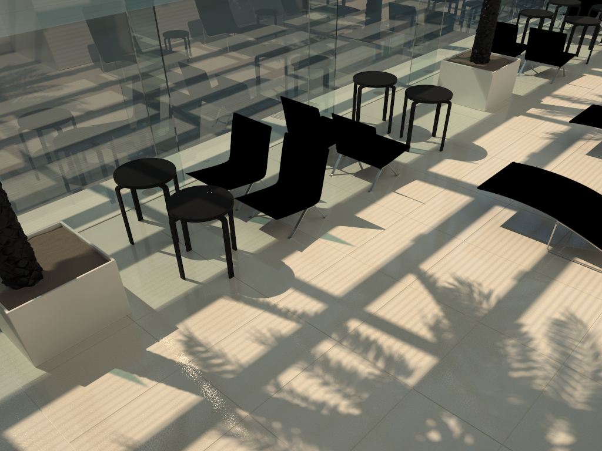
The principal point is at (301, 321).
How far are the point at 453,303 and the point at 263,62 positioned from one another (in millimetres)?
4363

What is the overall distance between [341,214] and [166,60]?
273 cm

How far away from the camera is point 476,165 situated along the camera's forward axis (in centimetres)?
739

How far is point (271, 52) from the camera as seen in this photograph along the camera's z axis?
7054mm

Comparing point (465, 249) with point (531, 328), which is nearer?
point (531, 328)

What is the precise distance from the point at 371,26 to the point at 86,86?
5001 millimetres

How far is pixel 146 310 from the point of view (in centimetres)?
512

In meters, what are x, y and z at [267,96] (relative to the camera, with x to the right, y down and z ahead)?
(-0.49, -3.23, 7.35)

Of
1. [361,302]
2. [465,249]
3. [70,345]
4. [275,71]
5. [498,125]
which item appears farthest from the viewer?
[498,125]

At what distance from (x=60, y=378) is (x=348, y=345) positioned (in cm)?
256

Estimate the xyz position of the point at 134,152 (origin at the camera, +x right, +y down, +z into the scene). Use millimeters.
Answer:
(-2016, -2046, 6221)

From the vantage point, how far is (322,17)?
7.10 meters

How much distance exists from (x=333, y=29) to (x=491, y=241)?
12.3ft

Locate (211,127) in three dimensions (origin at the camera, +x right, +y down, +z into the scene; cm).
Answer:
(-120, -260, 688)

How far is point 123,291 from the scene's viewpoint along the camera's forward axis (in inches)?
192

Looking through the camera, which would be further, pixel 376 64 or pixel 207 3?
pixel 376 64

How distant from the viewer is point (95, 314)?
4.77 m

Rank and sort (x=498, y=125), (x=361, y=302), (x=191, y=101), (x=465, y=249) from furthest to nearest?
(x=498, y=125) → (x=191, y=101) → (x=465, y=249) → (x=361, y=302)

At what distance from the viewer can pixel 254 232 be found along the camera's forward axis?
20.1 ft

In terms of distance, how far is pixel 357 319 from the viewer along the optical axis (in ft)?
16.4

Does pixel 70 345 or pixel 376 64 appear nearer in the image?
pixel 70 345

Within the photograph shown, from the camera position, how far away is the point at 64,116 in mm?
5421

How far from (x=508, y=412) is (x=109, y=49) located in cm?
535
